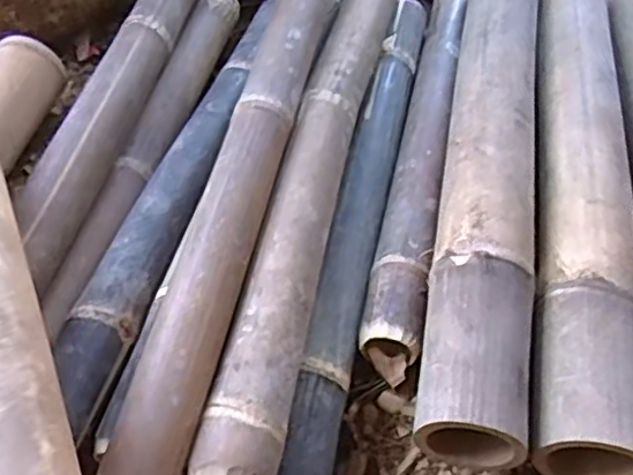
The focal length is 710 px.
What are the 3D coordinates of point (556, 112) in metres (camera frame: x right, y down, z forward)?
(0.242, -0.127, 0.723)

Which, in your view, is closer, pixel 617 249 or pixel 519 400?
pixel 519 400

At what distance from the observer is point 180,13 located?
80.5 cm

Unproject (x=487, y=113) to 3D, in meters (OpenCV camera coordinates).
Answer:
(0.162, -0.118, 0.676)

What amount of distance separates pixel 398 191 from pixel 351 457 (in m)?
0.253

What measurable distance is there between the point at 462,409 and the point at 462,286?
10.3cm

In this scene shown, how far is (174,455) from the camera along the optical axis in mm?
476

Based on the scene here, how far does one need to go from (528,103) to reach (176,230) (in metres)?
0.367

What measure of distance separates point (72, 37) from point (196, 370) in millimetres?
564

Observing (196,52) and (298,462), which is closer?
(298,462)

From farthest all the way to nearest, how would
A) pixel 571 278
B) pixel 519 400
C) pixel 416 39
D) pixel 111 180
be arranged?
pixel 416 39 > pixel 111 180 > pixel 571 278 > pixel 519 400

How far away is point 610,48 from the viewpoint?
791 mm

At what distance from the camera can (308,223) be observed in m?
0.608

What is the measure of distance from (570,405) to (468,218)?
169 millimetres

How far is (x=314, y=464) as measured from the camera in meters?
0.531

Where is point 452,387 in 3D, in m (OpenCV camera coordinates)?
(0.097, 0.107, 0.509)

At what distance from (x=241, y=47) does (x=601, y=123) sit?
1.351 feet

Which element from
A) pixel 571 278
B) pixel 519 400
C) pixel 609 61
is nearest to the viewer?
pixel 519 400

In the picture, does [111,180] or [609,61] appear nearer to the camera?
[111,180]

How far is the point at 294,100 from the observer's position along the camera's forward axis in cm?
68.2

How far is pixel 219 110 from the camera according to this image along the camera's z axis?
74.1 centimetres

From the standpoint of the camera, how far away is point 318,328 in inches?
23.47

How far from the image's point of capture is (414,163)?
709mm
